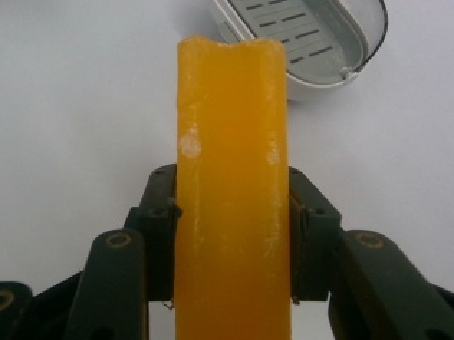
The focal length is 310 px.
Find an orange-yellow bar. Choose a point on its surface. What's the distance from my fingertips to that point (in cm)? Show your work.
Where the fingertips would meet: at (222, 190), depth ≈ 11.2 cm
Orange-yellow bar: at (233, 293), depth ≈ 8.2 cm
Ahead = object depth - fingertip depth = 8.2 - 11.2 = -3.0 cm
Right of the fingertips ≈ 0.1 cm
Down from the fingertips ≈ 2.5 cm
Total distance = √(ahead² + right² + down²) = √((-3.0)² + 0.1² + 2.5²) = 3.9 cm
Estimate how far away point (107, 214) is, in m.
0.218
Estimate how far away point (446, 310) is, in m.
0.050
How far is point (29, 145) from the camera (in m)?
0.228
